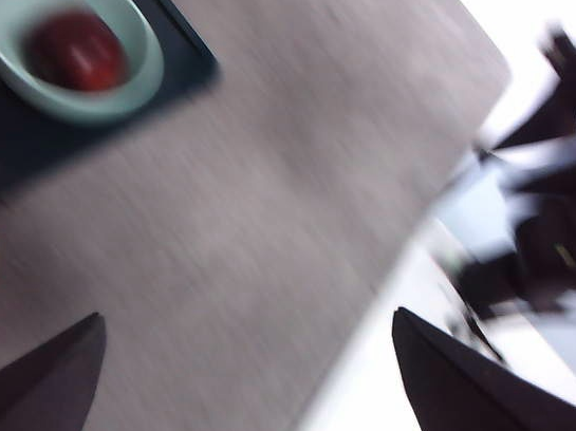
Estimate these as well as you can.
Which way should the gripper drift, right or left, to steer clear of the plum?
Right.
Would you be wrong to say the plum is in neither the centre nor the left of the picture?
Yes.
